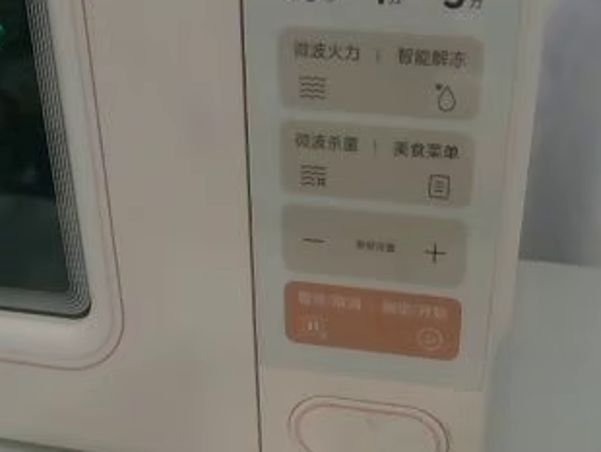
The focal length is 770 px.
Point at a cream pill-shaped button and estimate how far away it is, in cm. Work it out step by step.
Location: (349, 433)
Opposite edges: (292, 424), (446, 445)
Span in the image = sqrt((446 - 292)^2 + (445 - 424)^2) = 155 px
Physical span: about 5.6 cm
Distance = focal length * physical span / span in the image = 770 * 5.6 / 155 = 27.8 cm
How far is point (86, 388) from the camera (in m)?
0.291
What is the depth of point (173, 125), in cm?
23.7
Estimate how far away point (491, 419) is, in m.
0.358
